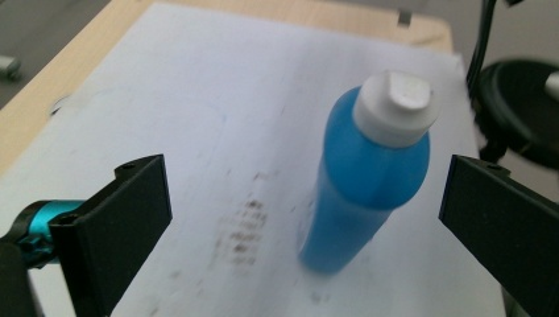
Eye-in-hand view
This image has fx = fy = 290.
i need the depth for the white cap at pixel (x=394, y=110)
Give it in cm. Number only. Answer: 11.7
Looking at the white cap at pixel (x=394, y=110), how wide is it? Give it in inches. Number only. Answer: 1.3
